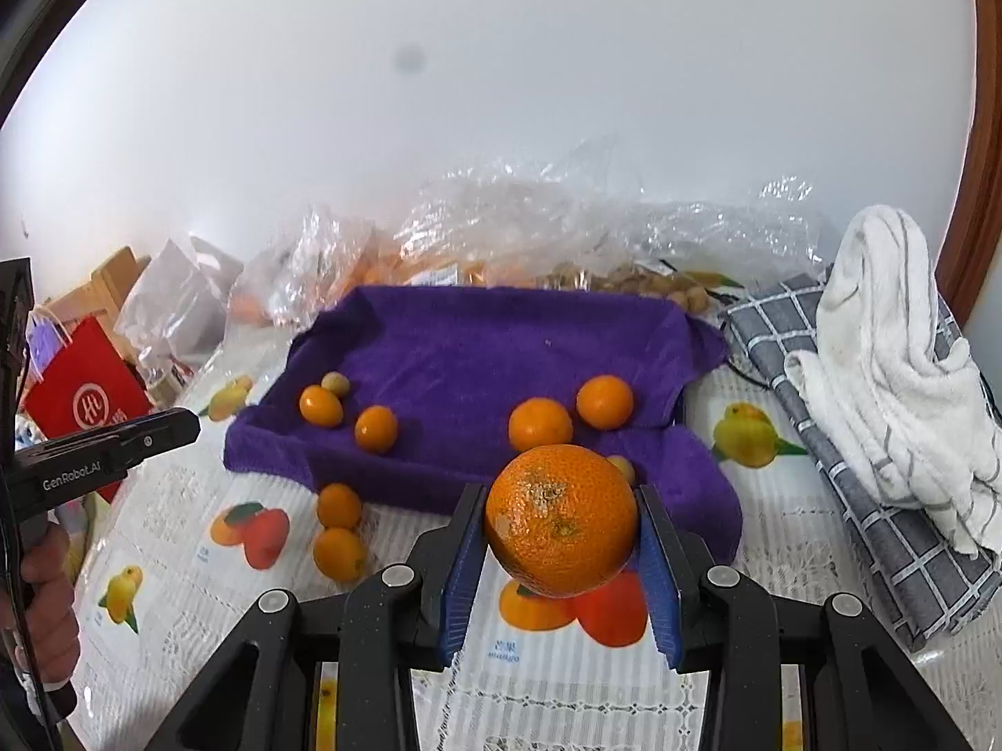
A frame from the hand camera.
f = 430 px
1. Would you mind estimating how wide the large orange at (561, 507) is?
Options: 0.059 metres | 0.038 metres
0.038 metres
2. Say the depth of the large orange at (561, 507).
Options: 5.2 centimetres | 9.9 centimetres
9.9 centimetres
